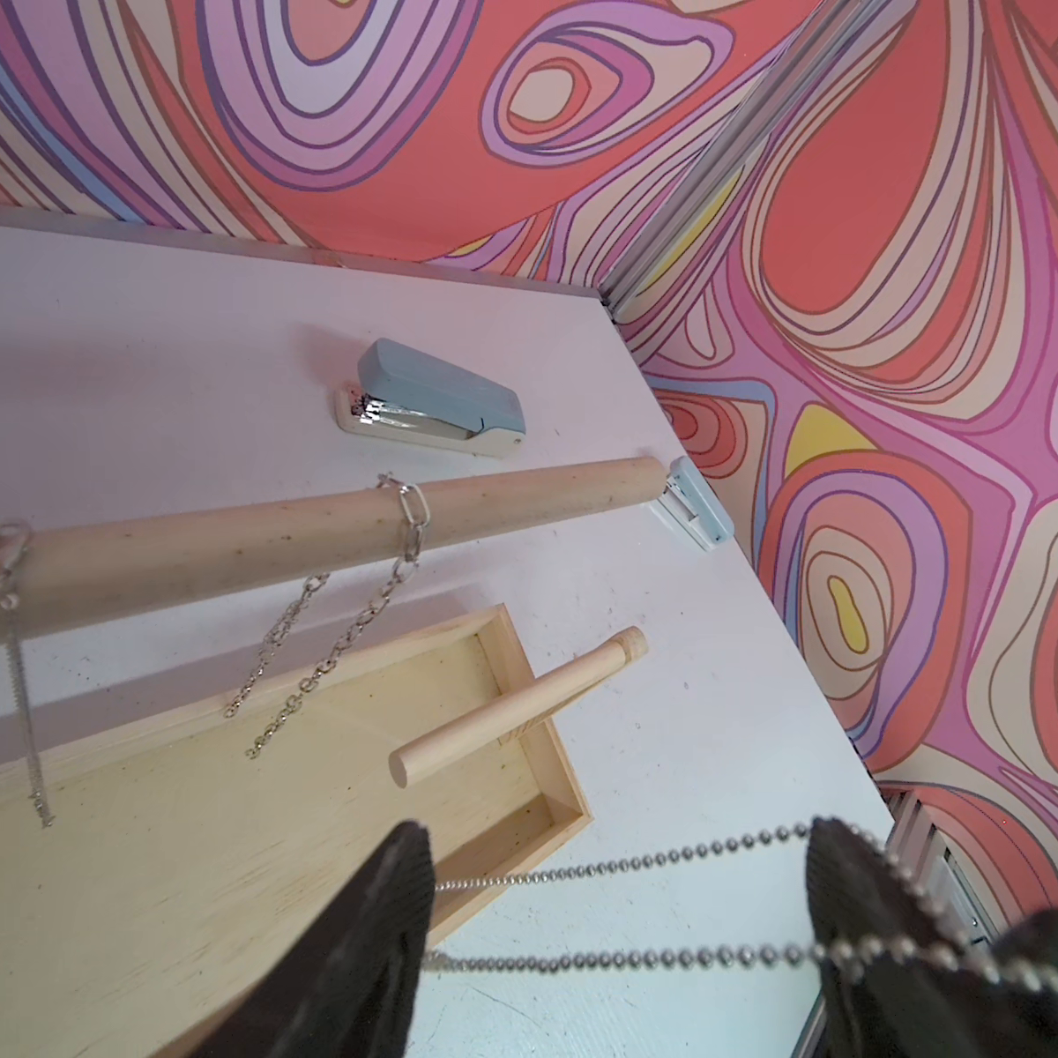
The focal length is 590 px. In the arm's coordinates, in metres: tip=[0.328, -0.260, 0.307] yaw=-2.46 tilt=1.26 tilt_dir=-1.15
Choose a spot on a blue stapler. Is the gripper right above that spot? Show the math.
Blue stapler: at (436, 399)
Where the gripper would land: (214, 985)
Offset right in the picture ≈ 0.012 m
Offset up in the picture ≈ 0.338 m
Picture right, in the arm's axes = (cos(yaw), sin(yaw)) = (cos(-2.46), sin(-2.46)) = (-0.777, -0.630)
Picture up, in the arm's axes = (-sin(yaw), cos(yaw)) = (0.630, -0.777)
Move = offset right × picture right + offset up × picture up = 0.012 × (-0.777, -0.630) + 0.338 × (0.630, -0.777) = (0.204, -0.270) m
Target = tip + move = (0.328, -0.260) + (0.204, -0.270) = (0.532, -0.530) m
Length of the move = √(0.204² + (-0.270)²) = 0.338 m
Lined up (within 0.02 m)? 0.338 ≥ 0.02, so no
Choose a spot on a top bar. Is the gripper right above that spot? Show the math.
Top bar: at (180, 559)
Where the gripper would land: (214, 985)
Offset right in the picture ≈ -0.074 m
Offset up in the picture ≈ 0.048 m
Picture right, in the arm's axes = (cos(yaw), sin(yaw)) = (cos(-2.46), sin(-2.46)) = (-0.777, -0.630)
Picture up, in the arm's axes = (-sin(yaw), cos(yaw)) = (0.630, -0.777)
Move = offset right × picture right + offset up × picture up = -0.074 × (-0.777, -0.630) + 0.048 × (0.630, -0.777) = (0.088, 0.009) m
Target = tip + move = (0.328, -0.260) + (0.088, 0.009) = (0.416, -0.251) m
Length of the move = √(0.088² + 0.009²) = 0.088 m
Lined up (within 0.02 m)? 0.088 ≥ 0.02, so no
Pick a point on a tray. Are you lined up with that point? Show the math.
Tray: at (131, 870)
Where the gripper would land: (214, 985)
Offset right in the picture ≈ -0.049 m
Offset up in the picture ≈ 0.037 m
Picture right, in the arm's axes = (cos(yaw), sin(yaw)) = (cos(-2.46), sin(-2.46)) = (-0.777, -0.630)
Picture up, in the arm's axes = (-sin(yaw), cos(yaw)) = (0.630, -0.777)
Move = offset right × picture right + offset up × picture up = -0.049 × (-0.777, -0.630) + 0.037 × (0.630, -0.777) = (0.061, 0.002) m
Target = tip + move = (0.328, -0.260) + (0.061, 0.002) = (0.389, -0.258) m
Length of the move = √(0.061² + 0.002²) = 0.061 m
Lined up (within 0.02 m)? 0.061 ≥ 0.02, so no
